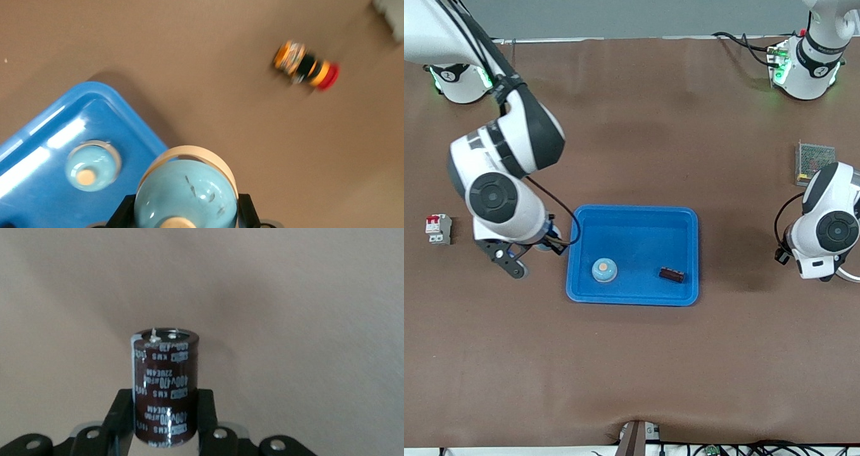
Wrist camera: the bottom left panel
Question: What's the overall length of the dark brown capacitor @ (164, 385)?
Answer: about 0.050 m

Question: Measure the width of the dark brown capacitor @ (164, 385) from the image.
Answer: about 0.027 m

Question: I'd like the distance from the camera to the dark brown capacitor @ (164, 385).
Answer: about 0.135 m

